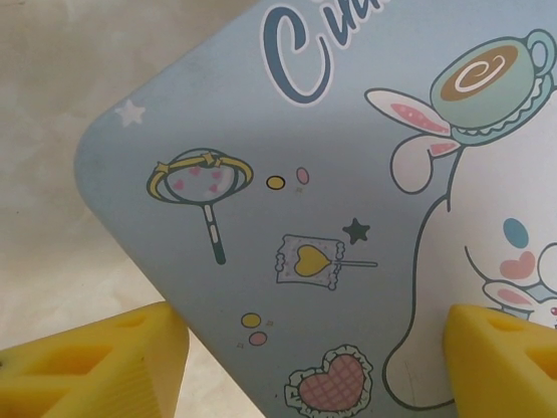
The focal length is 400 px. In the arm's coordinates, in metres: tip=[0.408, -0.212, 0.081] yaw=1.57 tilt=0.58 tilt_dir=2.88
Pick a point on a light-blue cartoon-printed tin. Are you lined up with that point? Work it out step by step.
Light-blue cartoon-printed tin: pixel (404, 141)
Spot straight below the gripper: (317, 324)
Gap right in the image: about 0.019 m
Gap up in the image: about 0.042 m
Image right, in the arm's axes = (cos(yaw), sin(yaw)) = (cos(1.57), sin(1.57)) = (0.001, 1.000)
Image up, in the arm's axes = (-sin(yaw), cos(yaw)) = (-1.000, 0.001)
Move = gap right * image right + gap up * image up = 0.019 * (0.001, 1.000) + 0.042 * (-1.000, 0.001) = (-0.042, 0.019) m
New position = tip + move = (0.408, -0.212) + (-0.042, 0.019) = (0.366, -0.193) m
Distance to move = sqrt((-0.042)^2 + 0.019^2) = 0.046 m
Lined up (within 0.02 m)? 0.046 >= 0.02, so no
